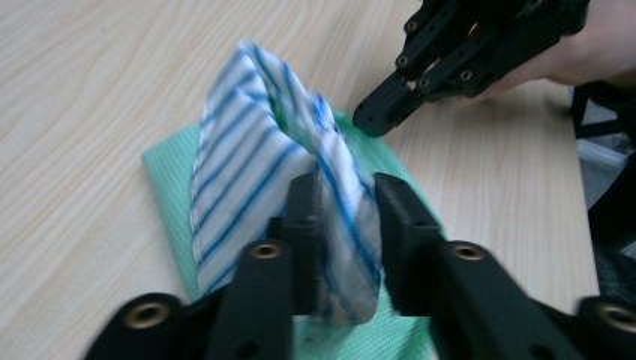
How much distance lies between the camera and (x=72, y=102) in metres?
0.213

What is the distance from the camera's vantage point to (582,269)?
209 mm

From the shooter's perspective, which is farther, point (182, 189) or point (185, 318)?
point (182, 189)

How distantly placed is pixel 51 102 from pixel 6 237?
9.4 centimetres

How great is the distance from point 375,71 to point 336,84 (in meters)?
0.042

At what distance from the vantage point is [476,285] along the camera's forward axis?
6.0 cm

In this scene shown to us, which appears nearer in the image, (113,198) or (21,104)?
(113,198)

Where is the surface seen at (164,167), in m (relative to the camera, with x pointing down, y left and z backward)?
(-0.008, 0.091, -0.191)

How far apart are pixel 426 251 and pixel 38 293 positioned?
0.179 meters

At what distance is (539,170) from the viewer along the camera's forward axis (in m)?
0.249

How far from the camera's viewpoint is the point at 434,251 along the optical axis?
7.5 cm

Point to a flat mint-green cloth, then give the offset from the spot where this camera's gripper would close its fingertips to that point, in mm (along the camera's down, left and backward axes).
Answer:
(168, 173), offset (-12, 96, -75)

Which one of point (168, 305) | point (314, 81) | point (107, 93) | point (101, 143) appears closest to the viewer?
point (168, 305)

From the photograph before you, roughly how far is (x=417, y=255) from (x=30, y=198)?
0.205m

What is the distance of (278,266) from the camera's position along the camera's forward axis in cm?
6.6

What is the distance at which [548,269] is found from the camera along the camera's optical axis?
0.204 meters

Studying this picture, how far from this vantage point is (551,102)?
29.6 cm

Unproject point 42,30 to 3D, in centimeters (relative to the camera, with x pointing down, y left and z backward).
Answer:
(-11.2, 20.6, -24.2)
